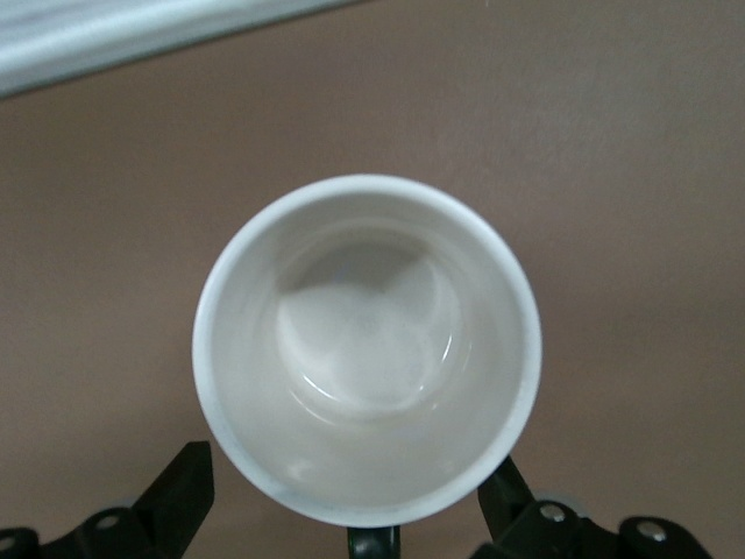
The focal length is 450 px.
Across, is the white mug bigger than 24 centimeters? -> No.
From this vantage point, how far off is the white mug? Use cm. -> Maybe 18.7 centimeters.
